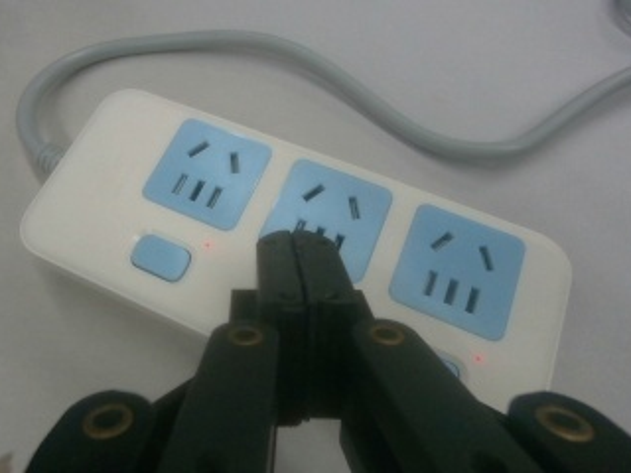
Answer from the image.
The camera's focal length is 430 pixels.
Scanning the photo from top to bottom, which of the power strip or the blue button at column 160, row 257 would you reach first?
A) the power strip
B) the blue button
A)
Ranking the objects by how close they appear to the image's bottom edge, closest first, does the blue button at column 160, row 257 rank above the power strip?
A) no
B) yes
B)
